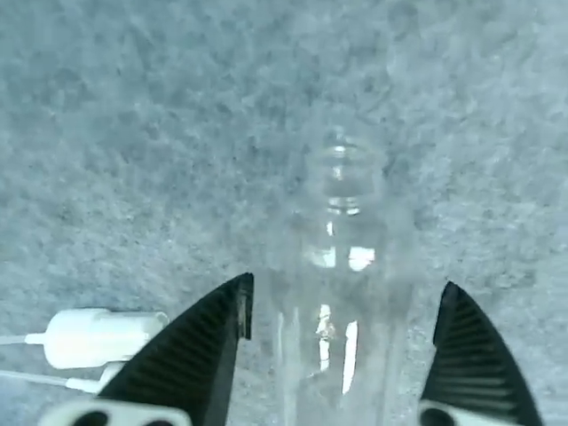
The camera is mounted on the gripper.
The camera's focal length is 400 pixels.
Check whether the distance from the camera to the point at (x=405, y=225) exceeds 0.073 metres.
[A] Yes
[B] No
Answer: A
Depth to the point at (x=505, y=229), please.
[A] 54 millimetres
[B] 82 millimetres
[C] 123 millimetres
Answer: C
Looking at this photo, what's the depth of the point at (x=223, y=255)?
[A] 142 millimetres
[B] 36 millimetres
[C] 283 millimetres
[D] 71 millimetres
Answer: A
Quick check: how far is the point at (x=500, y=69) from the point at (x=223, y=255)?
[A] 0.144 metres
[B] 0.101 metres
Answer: B
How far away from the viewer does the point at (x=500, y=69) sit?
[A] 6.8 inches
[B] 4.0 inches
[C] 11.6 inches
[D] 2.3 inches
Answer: B
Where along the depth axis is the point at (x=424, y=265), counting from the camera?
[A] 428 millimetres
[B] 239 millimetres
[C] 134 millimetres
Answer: C
